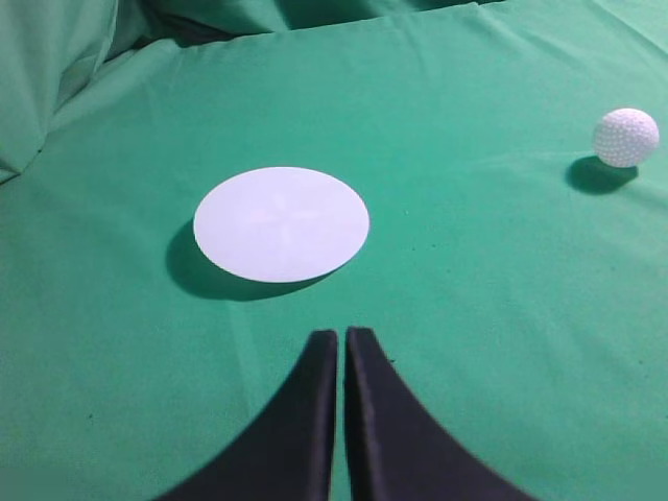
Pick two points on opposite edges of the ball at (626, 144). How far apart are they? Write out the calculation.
Actual span ≈ 3.6 cm
Edges: (626, 109), (626, 167)
Span in the image = 167 - 109 = 58 px
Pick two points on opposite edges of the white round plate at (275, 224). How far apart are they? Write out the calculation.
Actual span ≈ 10.8 cm
Edges: (194, 224), (368, 224)
Span in the image = 368 - 194 = 174 px
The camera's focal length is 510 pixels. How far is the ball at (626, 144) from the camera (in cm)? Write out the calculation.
Distance = focal length × actual span / span in the image = 510 × 3.6 / 58 = 31.7 cm
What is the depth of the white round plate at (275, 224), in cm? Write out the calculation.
Distance = focal length × actual span / span in the image = 510 × 10.8 / 174 = 31.7 cm
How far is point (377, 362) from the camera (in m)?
0.099
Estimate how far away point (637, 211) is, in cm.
30.7
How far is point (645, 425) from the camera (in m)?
0.215
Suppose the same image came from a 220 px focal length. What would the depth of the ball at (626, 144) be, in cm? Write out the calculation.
Distance = focal length × actual span / span in the image = 220 × 3.6 / 58 = 13.7 cm
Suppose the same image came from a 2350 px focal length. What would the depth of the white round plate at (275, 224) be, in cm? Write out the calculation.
Distance = focal length × actual span / span in the image = 2350 × 10.8 / 174 = 145.9 cm
